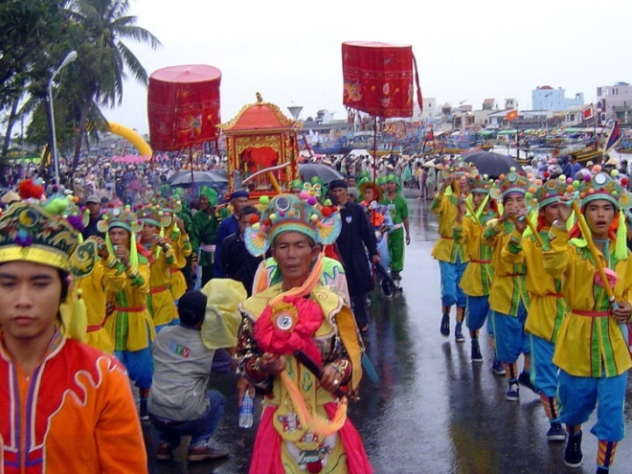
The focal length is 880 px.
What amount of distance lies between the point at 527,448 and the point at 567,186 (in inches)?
80.5

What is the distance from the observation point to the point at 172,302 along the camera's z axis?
871 cm

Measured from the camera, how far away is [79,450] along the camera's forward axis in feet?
9.28

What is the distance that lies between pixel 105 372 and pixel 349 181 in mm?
13148

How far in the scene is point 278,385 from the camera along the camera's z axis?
14.6ft

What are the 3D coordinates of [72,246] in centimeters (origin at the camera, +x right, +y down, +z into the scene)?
(-83, 3, 296)

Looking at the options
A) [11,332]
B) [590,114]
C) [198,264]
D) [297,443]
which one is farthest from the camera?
[590,114]

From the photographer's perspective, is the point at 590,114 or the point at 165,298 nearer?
the point at 165,298

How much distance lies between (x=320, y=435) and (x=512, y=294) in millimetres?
4360

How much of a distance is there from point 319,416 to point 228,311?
2050 millimetres

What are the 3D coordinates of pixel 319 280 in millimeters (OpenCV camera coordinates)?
(17, 225, 4584)

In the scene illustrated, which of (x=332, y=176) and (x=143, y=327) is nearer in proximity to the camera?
(x=143, y=327)

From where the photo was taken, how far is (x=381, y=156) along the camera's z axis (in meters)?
44.2

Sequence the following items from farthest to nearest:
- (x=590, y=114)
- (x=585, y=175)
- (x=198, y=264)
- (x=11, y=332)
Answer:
1. (x=590, y=114)
2. (x=198, y=264)
3. (x=585, y=175)
4. (x=11, y=332)

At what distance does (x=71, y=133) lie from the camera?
39711 mm

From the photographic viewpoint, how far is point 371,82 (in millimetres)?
14945

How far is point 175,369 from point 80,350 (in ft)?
11.2

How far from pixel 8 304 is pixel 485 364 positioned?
23.6 feet

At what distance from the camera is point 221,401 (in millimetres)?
6600

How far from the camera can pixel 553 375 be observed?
22.7 feet

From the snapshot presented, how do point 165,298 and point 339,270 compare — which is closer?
point 339,270

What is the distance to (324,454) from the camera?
440 centimetres

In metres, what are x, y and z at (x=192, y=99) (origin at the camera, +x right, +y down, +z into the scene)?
(-2.31, -2.58, 16.41)
